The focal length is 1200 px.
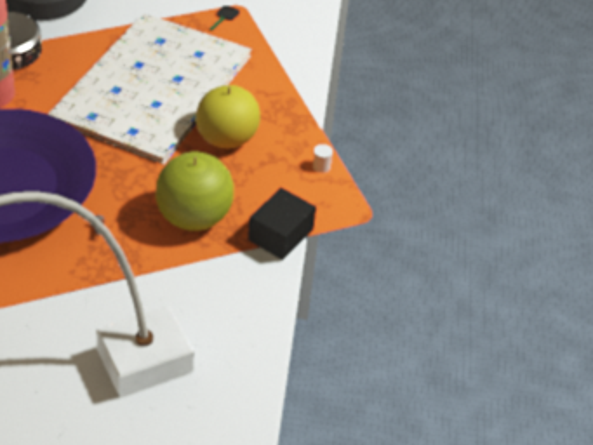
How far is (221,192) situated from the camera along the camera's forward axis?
1.24 meters

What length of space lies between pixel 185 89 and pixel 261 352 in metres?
0.39

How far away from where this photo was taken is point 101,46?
4.886ft

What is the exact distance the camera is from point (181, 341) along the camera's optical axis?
3.737 ft

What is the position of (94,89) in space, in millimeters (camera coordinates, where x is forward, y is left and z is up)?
(1414, 241, 158)

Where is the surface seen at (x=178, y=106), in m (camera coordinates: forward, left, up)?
(1.403, 0.139, 0.136)

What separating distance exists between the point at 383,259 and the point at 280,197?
1270 millimetres

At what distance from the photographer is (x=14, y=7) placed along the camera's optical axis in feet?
4.95

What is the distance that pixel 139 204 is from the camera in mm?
1303

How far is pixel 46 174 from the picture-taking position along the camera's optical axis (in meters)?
1.32

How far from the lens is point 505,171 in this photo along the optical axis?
274.2 cm

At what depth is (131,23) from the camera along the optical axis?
1.53 metres

